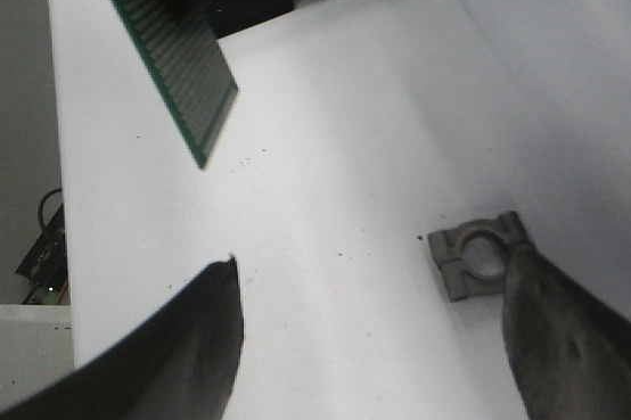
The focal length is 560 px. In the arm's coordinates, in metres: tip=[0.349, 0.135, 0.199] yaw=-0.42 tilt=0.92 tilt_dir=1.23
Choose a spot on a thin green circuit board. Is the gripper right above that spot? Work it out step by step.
Thin green circuit board: at (178, 48)
Spot straight below the gripper: (414, 413)
Error right in the picture ≈ -0.054 m
Error up in the picture ≈ 0.074 m
Picture right, in the arm's axes = (cos(yaw), sin(yaw)) = (cos(-0.42), sin(-0.42)) = (0.913, -0.408)
Picture up, in the arm's axes = (-sin(yaw), cos(yaw)) = (0.408, 0.913)
Move = error right · picture right + error up · picture up = -0.054 · (0.913, -0.408) + 0.074 · (0.408, 0.913) = (-0.019, 0.090) m
Goal = tip + move = (0.349, 0.135) + (-0.019, 0.090) = (0.330, 0.225) m
Length of the move = √((-0.019)² + 0.090²) = 0.092 m
Lined up (within 0.02 m)? 0.092 ≥ 0.02, so no
